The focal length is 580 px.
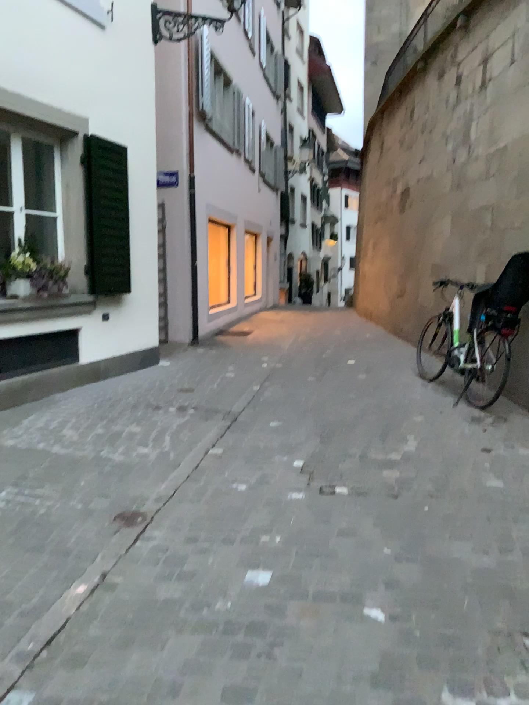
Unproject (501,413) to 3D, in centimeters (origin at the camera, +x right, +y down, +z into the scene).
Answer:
(199, 57, 488)

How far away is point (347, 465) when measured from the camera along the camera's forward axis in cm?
381

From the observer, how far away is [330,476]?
3617 millimetres

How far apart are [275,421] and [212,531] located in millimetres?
2041

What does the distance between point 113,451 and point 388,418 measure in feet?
7.42

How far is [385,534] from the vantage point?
2822 millimetres

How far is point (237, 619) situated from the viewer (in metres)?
2.15

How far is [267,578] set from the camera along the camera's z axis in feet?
7.99

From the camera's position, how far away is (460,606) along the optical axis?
2.21 m

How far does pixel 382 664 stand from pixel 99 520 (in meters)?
1.65

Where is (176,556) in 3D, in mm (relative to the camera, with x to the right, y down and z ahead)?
(-395, 959, 2648)

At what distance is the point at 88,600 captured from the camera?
7.57 ft

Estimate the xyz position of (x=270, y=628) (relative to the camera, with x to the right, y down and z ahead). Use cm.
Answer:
(2, 102, 210)

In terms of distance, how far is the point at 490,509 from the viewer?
3.08 m

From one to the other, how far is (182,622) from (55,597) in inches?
21.8

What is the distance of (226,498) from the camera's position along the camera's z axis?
3295 millimetres

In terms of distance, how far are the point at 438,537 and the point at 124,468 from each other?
1966 millimetres
